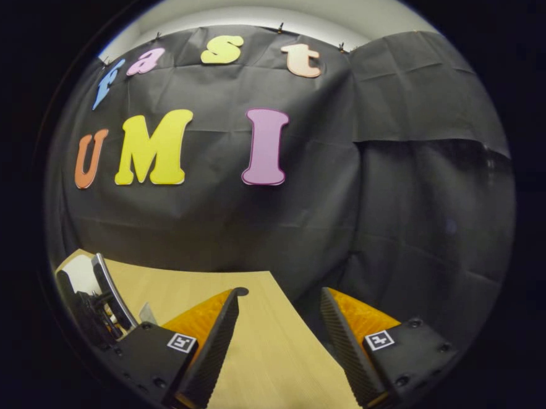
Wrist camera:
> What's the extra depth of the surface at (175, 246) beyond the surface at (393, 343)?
68.1 cm.
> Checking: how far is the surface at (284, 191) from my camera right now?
84.8 cm.
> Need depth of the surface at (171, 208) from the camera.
71.4 cm.
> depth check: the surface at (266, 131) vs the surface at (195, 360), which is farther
The surface at (266, 131).
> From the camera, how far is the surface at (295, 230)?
88.2 cm.
